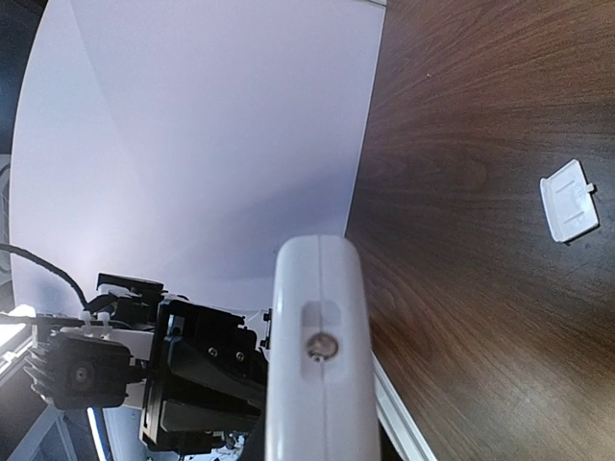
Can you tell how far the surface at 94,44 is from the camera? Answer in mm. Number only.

612

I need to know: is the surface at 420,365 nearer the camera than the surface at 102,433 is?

yes

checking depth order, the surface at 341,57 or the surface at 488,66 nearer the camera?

surface at 488,66

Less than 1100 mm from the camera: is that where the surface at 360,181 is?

yes

